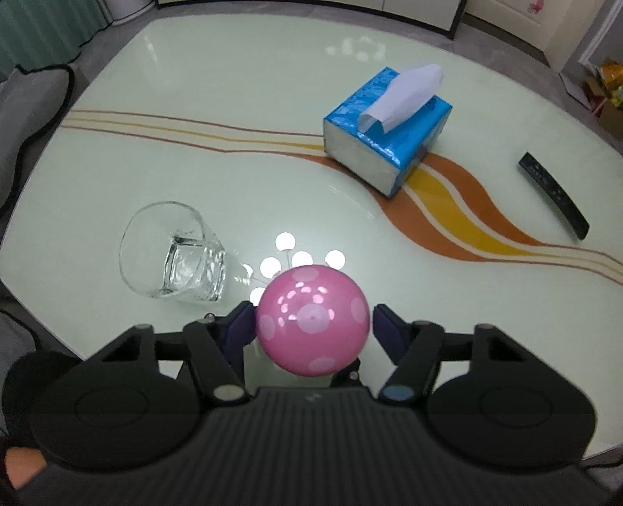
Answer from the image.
Estimate the distance that separates point (257, 41) and point (438, 267).
A) 46.4 cm
B) 100.8 cm
-> A)
Estimate the camera's range to point (438, 267).
A) 29.7 cm
B) 15.6 cm
-> A)
What's the distance from my viewpoint to point (292, 78)?
A) 38.2 cm
B) 22.7 cm
-> A)
